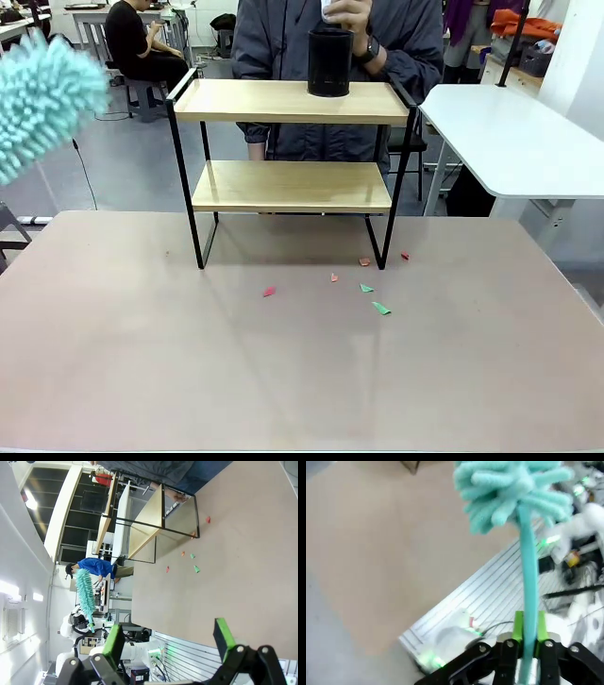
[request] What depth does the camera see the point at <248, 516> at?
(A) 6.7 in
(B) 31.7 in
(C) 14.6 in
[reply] C
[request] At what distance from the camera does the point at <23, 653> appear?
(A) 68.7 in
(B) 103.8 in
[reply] B
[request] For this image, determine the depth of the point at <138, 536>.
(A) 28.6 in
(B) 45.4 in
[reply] A
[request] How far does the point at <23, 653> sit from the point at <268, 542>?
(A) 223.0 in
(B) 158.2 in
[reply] B
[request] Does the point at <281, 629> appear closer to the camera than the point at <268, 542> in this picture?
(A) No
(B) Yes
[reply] B
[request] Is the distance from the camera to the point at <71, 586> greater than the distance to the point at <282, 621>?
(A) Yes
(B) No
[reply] A
